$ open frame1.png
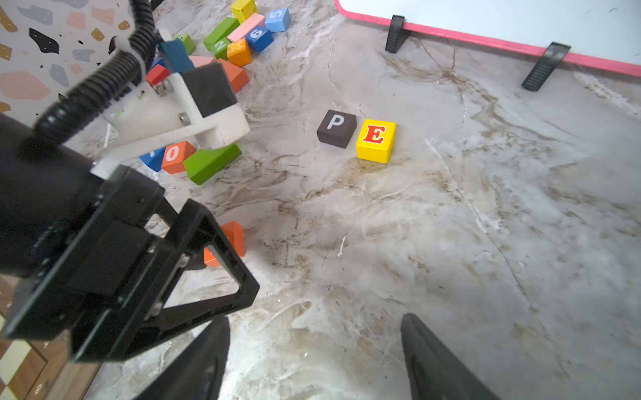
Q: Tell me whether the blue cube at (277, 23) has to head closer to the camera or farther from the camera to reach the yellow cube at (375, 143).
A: Closer
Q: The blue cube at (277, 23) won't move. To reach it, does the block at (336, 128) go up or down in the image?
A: Up
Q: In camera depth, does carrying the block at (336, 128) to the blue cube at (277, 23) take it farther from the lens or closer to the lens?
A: Farther
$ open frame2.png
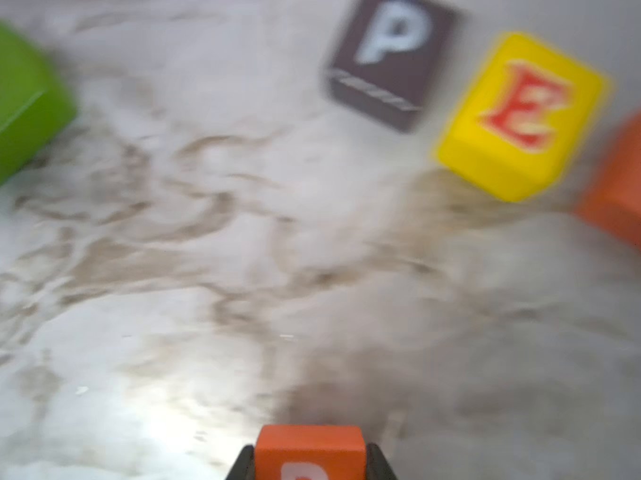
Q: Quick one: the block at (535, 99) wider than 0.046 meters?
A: No
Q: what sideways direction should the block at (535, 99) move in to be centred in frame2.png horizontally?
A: Left
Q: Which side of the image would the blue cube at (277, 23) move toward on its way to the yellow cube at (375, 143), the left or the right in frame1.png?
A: Right
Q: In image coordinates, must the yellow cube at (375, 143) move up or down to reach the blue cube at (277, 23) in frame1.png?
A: Up
